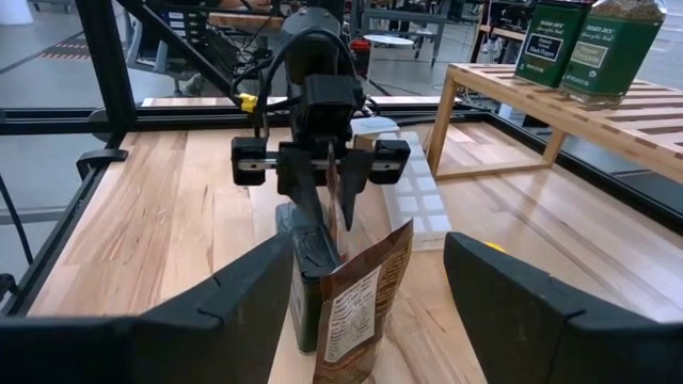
The forward distance from the fingertips along the tool axis to the packet at [359, 287] is 6.9 centimetres.
Relative to where the jaws point in the wrist view, the packet at [359, 287] is 6.5 centimetres down.
